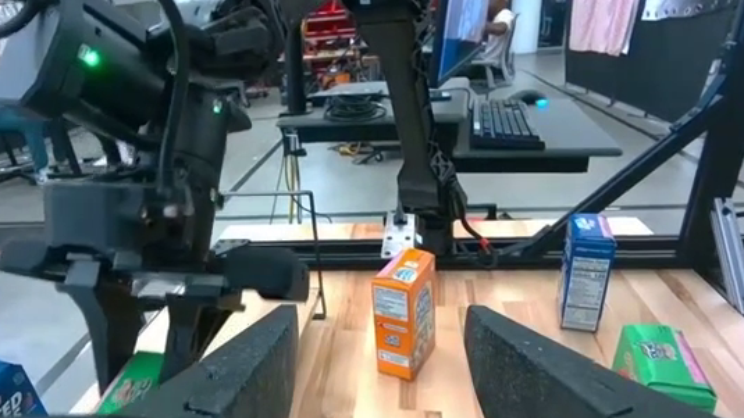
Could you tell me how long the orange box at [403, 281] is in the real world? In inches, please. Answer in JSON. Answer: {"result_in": 5.4}
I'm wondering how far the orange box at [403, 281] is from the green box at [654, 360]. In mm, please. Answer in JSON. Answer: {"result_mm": 209}
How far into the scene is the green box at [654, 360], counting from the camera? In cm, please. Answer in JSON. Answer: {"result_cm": 31.6}
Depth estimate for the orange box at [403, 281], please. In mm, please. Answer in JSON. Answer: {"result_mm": 442}
